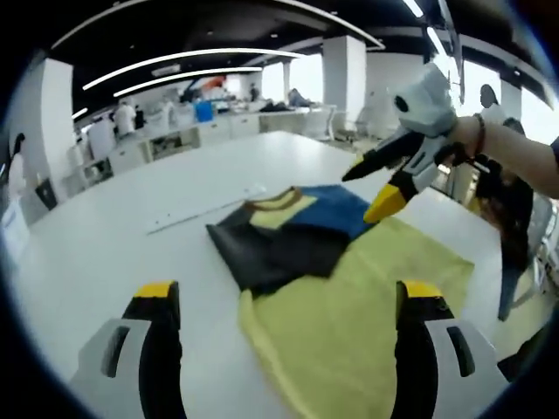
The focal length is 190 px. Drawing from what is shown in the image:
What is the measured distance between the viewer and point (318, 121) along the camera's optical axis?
2364 mm

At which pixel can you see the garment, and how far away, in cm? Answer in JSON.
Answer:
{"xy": [301, 236], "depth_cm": 29.5}

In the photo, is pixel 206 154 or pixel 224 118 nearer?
pixel 206 154

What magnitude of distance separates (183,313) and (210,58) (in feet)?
21.873

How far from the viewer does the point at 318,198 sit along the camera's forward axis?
398mm

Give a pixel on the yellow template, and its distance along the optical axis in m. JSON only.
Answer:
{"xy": [367, 323], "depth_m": 0.171}

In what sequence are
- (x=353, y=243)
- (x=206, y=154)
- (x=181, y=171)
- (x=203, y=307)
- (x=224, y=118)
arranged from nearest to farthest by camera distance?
(x=203, y=307)
(x=353, y=243)
(x=181, y=171)
(x=206, y=154)
(x=224, y=118)

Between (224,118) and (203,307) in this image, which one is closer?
(203,307)

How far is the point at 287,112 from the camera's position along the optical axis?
7.927 ft

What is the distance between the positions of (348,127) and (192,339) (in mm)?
3880

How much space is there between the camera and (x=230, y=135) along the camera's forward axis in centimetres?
212.1

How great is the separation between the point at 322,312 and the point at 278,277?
0.238 feet

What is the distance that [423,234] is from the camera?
291 millimetres

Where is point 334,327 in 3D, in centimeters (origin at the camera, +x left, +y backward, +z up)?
(-5.4, -17.2, -13.8)

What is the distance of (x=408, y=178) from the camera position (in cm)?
14.5

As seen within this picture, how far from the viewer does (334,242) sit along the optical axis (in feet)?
0.930

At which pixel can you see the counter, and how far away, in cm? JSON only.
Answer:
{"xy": [131, 236], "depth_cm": 28.9}

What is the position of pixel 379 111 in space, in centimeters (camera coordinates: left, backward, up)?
(-223.3, -363.0, 225.7)

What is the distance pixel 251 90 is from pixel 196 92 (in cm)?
179.5

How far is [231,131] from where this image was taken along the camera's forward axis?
2108 millimetres
